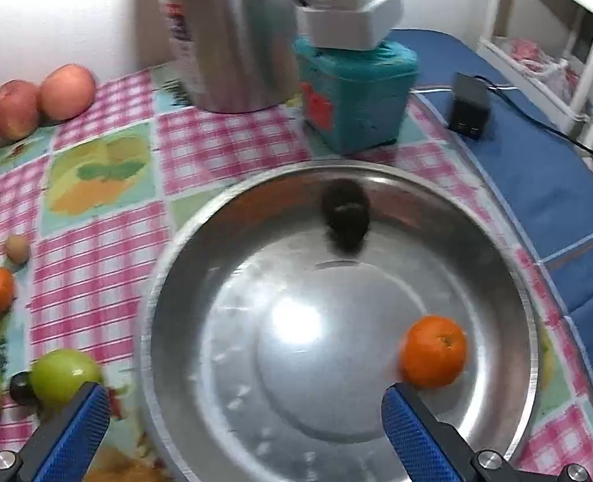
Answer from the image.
(1) Need to know if pixel (234, 134) is further from the camera than pixel (126, 248). Yes or no?
Solution: Yes
(2) How far into the scene is pixel (300, 281), counting from the camera? Round it. Reply in plain English.
Solution: From the lens, pixel (300, 281) is about 23 cm away.
(3) Which one's nearer, pixel (467, 231) or pixel (380, 458)? Reply in plain English.
Solution: Of pixel (467, 231) and pixel (380, 458), the one in front from the camera's view is pixel (380, 458).
